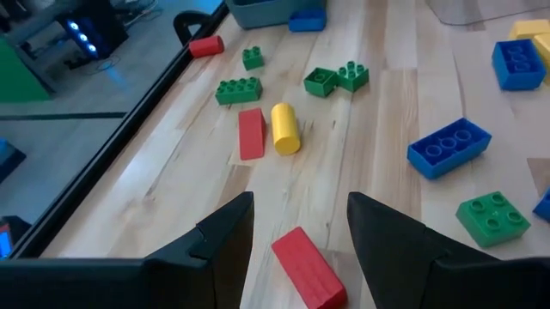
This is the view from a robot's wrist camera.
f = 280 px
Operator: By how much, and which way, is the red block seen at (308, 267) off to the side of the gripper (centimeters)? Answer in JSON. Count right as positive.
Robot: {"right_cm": 1.3}
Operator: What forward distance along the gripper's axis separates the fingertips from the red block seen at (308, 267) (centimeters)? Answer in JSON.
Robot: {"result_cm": 7.2}
